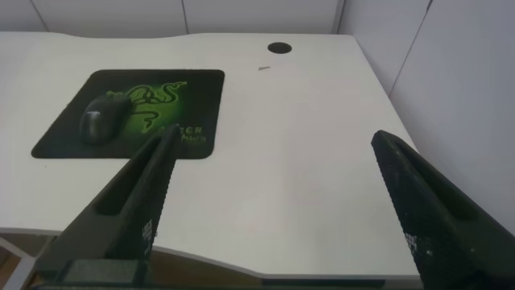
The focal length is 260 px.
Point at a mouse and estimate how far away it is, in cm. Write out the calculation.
Pixel: (108, 109)
Edges: (89, 144), (116, 96)
Size in pixels = sqrt((116 - 89)**2 + (144 - 96)**2) = 55 px
Actual size ~ 9.3 cm
Depth = focal length * actual size / size in pixels = 260 * 9.3 / 55 = 44.0 cm
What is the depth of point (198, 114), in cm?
45.8
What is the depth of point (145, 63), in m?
0.581
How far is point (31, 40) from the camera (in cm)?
65.6
